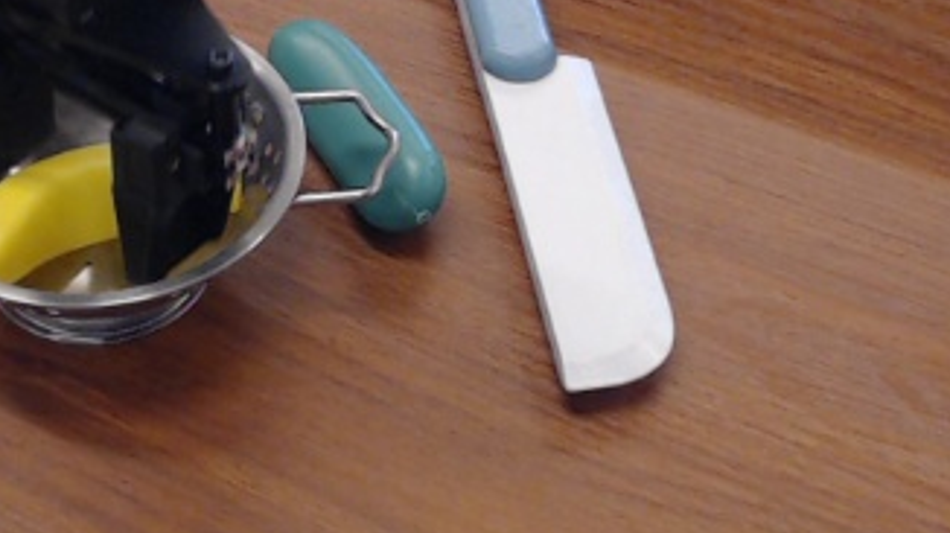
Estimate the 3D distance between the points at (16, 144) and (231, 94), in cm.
9.7
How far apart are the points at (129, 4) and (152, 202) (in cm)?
4.3
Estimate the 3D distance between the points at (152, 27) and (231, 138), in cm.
2.8
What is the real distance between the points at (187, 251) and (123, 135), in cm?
4.7
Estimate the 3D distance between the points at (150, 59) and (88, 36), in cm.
1.6
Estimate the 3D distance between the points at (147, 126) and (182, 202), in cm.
2.1
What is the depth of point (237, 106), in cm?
38.2
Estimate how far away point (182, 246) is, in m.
0.407
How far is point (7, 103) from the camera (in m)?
0.428
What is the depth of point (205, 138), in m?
0.372
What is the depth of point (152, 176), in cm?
37.3
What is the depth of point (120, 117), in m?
0.388
